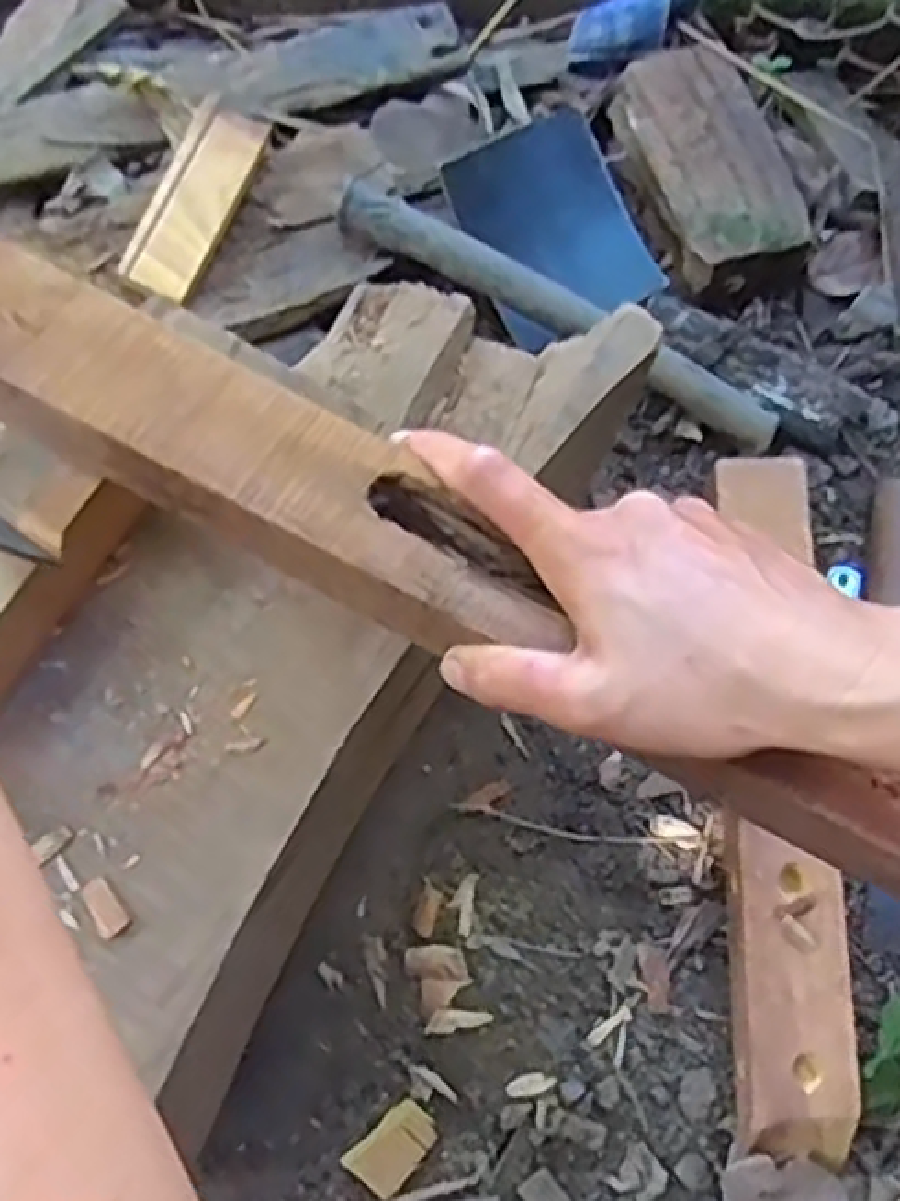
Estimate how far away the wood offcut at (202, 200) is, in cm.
60.2
